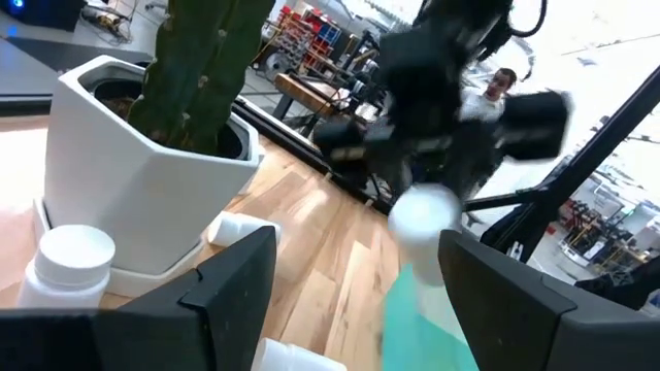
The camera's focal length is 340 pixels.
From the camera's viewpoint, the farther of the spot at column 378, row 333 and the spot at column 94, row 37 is the spot at column 94, row 37.
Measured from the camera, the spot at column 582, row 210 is 389.0 centimeters away.
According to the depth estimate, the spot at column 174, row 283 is 6.6 centimeters from the camera.
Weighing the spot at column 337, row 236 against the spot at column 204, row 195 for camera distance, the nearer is the spot at column 204, row 195.
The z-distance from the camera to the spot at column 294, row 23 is 392.1 centimeters.
